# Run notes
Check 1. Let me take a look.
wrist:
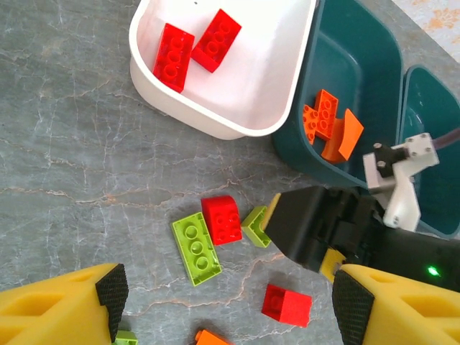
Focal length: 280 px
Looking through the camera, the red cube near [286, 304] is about 28.7 centimetres away.
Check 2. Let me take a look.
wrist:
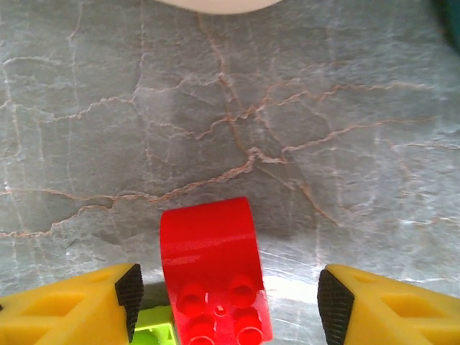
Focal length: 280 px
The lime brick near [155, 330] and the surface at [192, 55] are 10.2 centimetres apart.
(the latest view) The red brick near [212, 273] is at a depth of 9.1 centimetres.
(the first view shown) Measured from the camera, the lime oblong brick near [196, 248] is 27.8 centimetres away.
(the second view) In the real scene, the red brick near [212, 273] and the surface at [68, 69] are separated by 8.2 centimetres, point to point.
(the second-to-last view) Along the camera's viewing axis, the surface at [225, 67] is 33.1 centimetres out.
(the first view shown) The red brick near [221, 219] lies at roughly 28.0 centimetres from the camera.
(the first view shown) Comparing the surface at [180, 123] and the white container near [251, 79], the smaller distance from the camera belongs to the surface at [180, 123].
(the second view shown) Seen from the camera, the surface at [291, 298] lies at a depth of 11.5 centimetres.
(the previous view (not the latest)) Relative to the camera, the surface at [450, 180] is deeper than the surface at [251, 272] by 14.2 centimetres.
